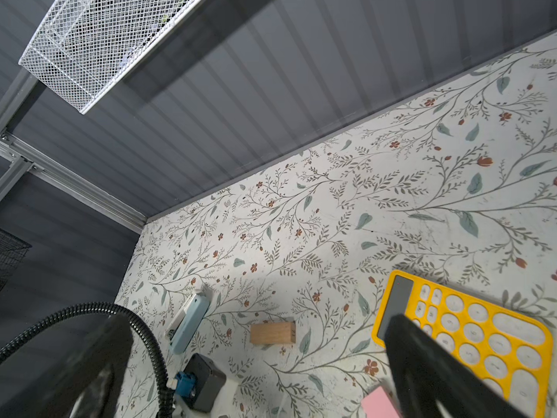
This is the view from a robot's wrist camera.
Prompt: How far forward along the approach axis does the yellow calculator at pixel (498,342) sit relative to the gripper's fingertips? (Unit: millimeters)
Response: 92 millimeters

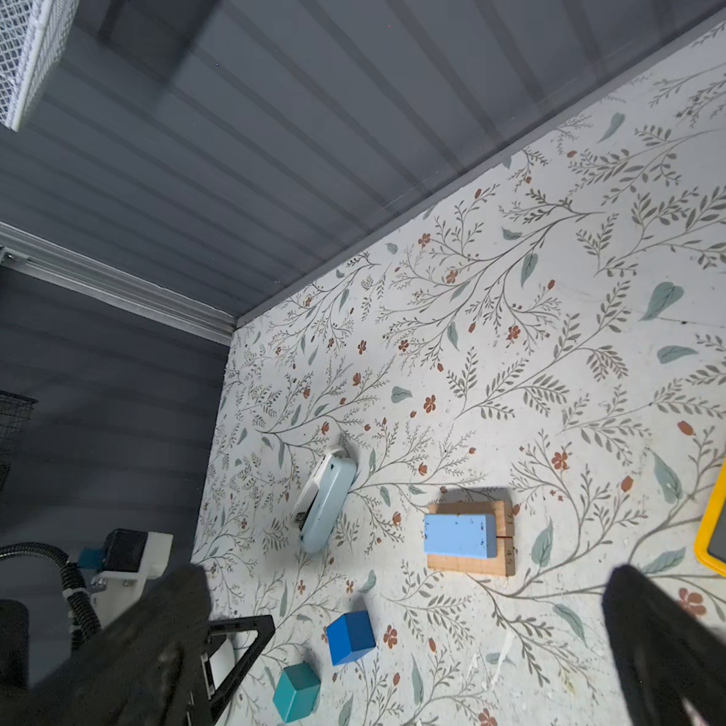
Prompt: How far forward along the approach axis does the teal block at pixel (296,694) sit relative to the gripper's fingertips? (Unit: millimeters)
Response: 148 millimeters

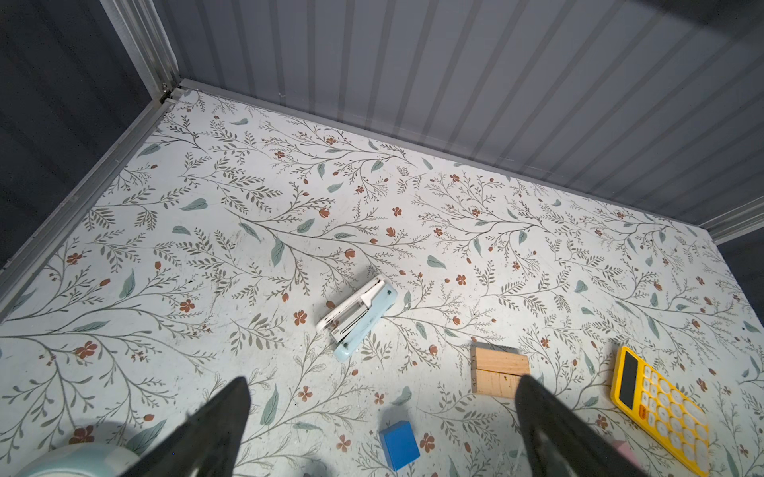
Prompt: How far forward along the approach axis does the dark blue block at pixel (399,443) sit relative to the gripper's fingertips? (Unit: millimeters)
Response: 93 millimeters

